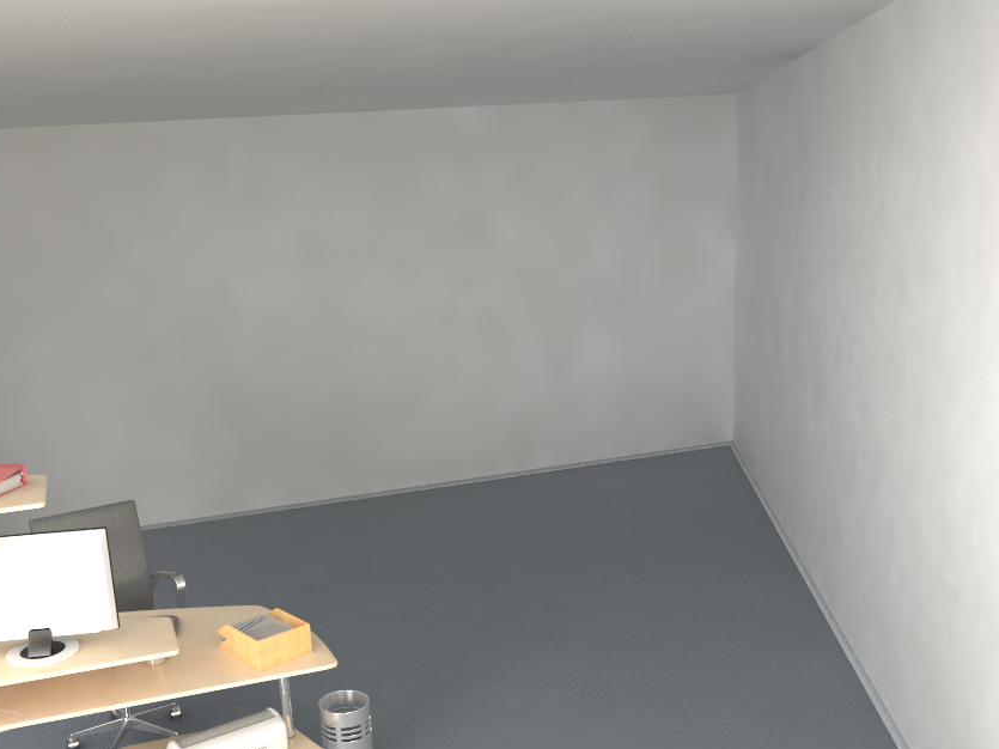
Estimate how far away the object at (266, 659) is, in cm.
399.6
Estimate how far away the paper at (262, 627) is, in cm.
398.8
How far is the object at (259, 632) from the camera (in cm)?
398.3
